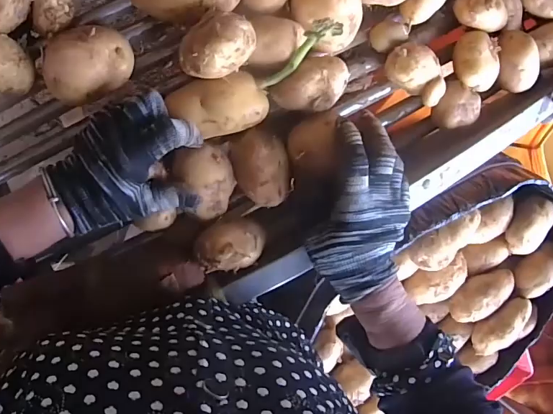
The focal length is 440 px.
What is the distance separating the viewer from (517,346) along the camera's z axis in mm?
641

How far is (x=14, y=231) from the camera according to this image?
0.954 ft

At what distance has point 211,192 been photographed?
14.53 inches

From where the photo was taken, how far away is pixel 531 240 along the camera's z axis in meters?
0.569

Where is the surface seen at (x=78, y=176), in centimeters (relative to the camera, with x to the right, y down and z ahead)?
(-15.5, -1.9, 32.2)

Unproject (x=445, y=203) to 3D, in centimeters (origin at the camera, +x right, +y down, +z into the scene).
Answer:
(21.3, 0.2, 53.1)

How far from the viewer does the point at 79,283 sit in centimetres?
39.4

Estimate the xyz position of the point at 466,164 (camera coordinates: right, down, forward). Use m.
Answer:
(0.195, -0.037, 0.424)

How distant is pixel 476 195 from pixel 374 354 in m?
0.256

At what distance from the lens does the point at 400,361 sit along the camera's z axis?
37.1 cm

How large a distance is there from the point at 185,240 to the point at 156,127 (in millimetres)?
123

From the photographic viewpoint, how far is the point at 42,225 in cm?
30.7

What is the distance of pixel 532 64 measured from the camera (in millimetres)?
413

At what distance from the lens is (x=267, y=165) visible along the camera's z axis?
0.375 metres

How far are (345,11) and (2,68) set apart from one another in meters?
0.304
